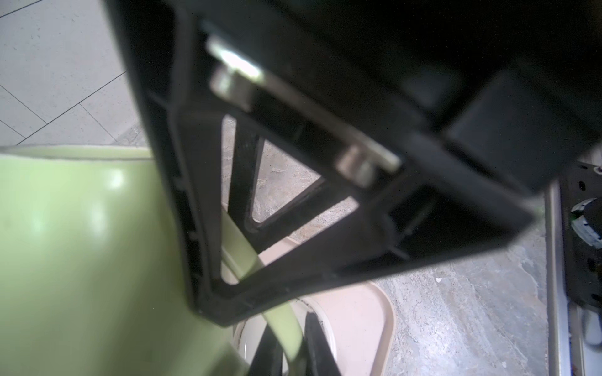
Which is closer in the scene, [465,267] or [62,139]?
[465,267]

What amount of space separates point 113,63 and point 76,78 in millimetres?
68

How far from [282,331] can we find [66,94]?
54.0 cm

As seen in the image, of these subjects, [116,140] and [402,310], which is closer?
[402,310]

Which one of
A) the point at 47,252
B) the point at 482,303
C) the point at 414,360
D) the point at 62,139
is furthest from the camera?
the point at 62,139

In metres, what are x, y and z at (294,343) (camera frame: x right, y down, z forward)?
(0.001, 0.045, 0.069)

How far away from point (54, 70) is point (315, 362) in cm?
55.3

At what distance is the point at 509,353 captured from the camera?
21.0cm

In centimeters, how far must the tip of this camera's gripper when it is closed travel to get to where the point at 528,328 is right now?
28.6

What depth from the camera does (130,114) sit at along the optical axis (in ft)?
1.51

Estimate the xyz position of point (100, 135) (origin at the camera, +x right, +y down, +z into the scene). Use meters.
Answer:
(-0.392, -0.118, 0.429)

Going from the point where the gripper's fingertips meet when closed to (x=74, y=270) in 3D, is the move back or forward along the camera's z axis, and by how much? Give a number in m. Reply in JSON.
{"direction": "back", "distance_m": 0.037}

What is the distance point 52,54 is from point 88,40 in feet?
0.19

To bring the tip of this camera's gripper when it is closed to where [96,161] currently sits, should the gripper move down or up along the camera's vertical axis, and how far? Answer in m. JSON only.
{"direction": "up", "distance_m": 0.060}

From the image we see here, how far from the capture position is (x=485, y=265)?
0.25 metres

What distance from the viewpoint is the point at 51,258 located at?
0.06 meters

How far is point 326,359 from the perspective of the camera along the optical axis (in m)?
0.06

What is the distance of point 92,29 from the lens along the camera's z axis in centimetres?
37.1

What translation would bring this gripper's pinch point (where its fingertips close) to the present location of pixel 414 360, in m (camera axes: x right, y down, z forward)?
(0.124, 0.103, 0.116)

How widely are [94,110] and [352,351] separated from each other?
57.6cm

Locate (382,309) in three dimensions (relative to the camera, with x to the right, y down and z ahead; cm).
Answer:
(10.0, 11.8, 23.4)

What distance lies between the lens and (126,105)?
1.480ft

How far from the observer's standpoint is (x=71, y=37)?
353mm

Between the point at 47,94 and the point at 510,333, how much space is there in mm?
715

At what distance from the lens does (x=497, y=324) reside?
0.22 m

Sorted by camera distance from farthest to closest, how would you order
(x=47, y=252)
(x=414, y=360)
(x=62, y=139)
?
(x=62, y=139) > (x=414, y=360) > (x=47, y=252)

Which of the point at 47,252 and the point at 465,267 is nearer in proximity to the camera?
the point at 47,252
